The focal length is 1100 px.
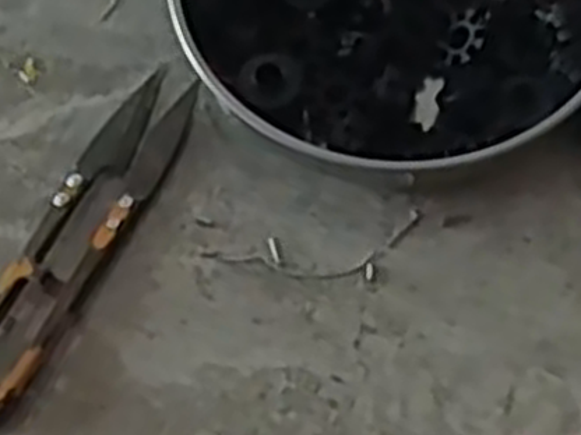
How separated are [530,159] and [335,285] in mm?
71

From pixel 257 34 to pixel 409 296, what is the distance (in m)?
0.091

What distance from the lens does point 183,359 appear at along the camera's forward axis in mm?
319

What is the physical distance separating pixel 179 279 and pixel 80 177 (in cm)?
4.4

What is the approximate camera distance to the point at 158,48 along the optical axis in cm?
35.6

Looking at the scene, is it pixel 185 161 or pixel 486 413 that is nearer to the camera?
pixel 486 413

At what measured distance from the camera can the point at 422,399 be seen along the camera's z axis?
309mm

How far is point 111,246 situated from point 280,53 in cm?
7.6

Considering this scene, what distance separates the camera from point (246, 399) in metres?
0.313

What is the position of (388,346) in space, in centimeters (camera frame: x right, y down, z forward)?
(2.8, 3.7, 31.5)

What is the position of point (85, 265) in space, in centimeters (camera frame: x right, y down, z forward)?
(-5.8, 1.4, 32.5)

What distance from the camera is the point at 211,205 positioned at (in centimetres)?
33.6

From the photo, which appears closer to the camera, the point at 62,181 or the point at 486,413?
the point at 486,413

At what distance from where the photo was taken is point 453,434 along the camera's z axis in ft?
0.999

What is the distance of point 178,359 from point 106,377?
0.067ft

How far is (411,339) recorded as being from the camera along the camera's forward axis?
0.316m

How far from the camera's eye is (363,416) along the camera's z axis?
30.8cm

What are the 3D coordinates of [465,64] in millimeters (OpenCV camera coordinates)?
(54, -47, 334)

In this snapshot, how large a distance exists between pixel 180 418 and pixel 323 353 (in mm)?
43

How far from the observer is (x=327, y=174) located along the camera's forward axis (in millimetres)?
336
